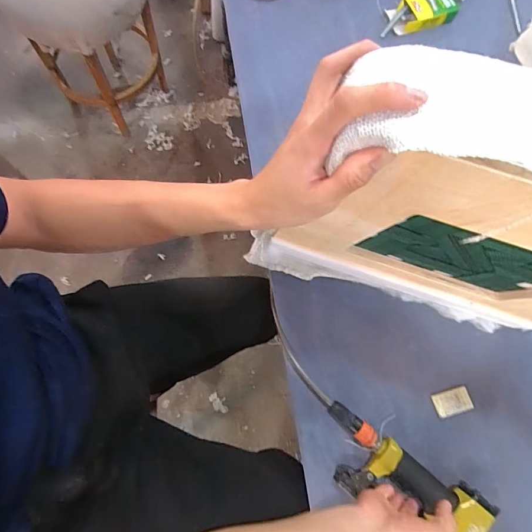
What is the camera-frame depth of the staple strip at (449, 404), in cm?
57.9
